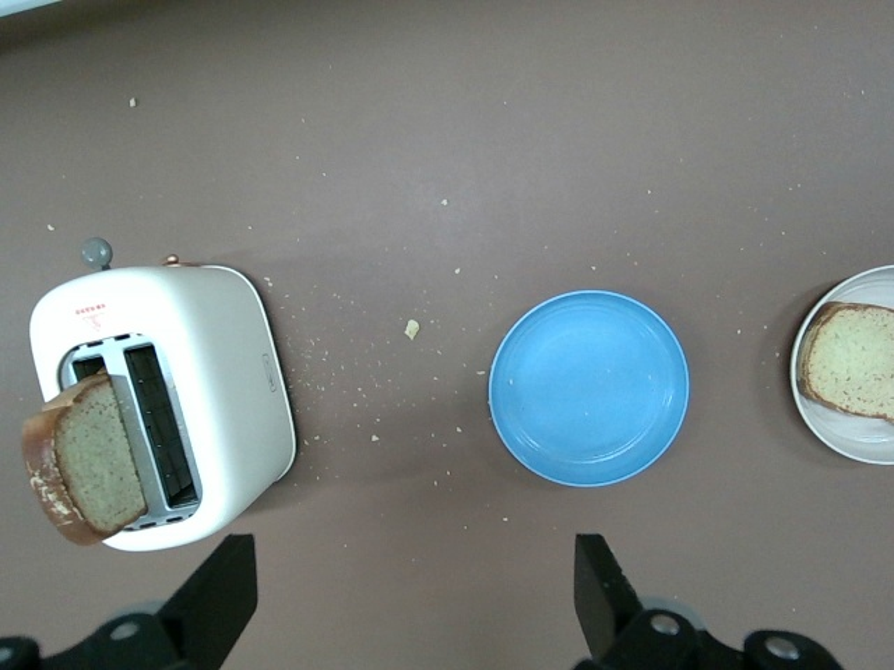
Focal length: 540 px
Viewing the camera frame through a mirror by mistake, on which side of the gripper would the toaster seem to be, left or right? Right
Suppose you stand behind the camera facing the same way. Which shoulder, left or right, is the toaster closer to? Left
